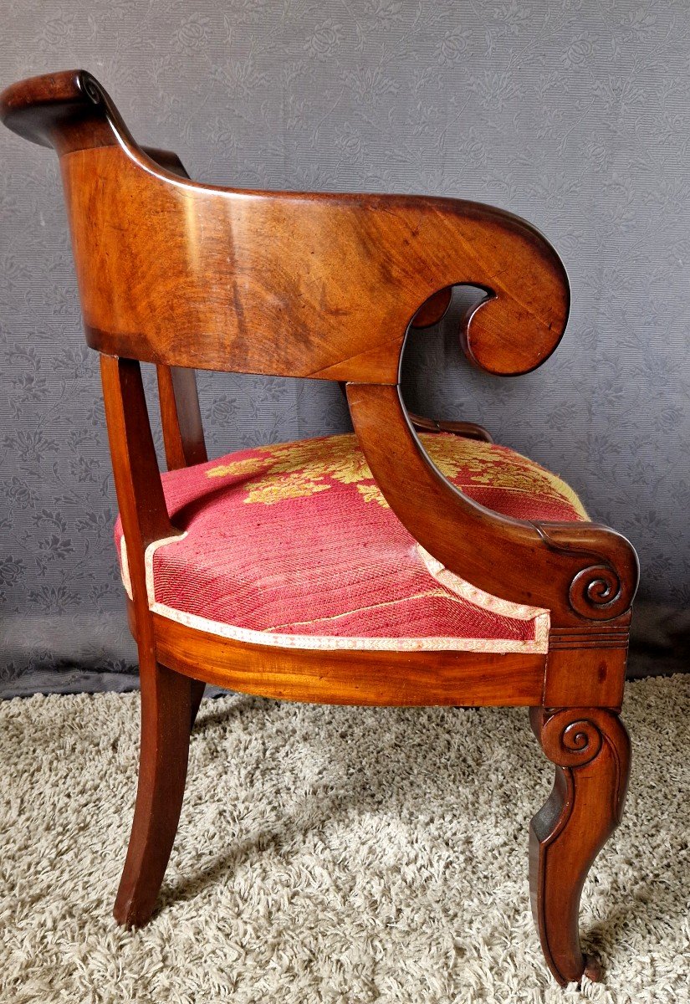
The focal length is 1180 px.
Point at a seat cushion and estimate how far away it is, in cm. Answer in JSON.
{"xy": [336, 549], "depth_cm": 108.4}
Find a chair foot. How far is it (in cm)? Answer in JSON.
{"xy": [574, 824], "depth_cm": 111.2}
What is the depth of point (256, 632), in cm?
107.9
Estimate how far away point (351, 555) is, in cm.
107.7
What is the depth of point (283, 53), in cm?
160.6
